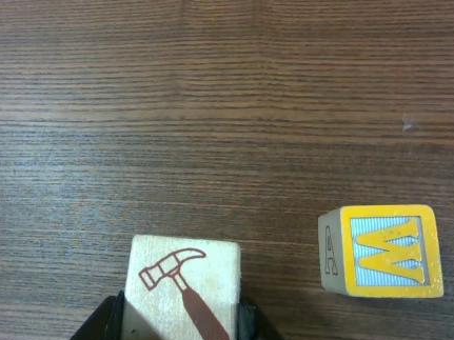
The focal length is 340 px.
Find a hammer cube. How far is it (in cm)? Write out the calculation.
Location: (181, 287)
Opposite edges: (126, 294), (237, 304)
Size in pixels = √((237 − 126)² + (304 − 294)²) = 111 px
Real size ≈ 2.9 cm
Depth = focal length × real size / size in pixels = 340 × 2.9 / 111 = 8.9 cm
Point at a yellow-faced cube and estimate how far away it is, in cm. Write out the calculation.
Location: (378, 238)
Opposite edges: (380, 205), (380, 296)
Size in pixels = 296 − 205 = 91 px
Real size ≈ 3.0 cm
Depth = focal length × real size / size in pixels = 340 × 3.0 / 91 = 11.2 cm
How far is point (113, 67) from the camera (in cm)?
17.8
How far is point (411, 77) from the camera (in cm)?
15.4
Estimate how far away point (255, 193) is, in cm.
15.3
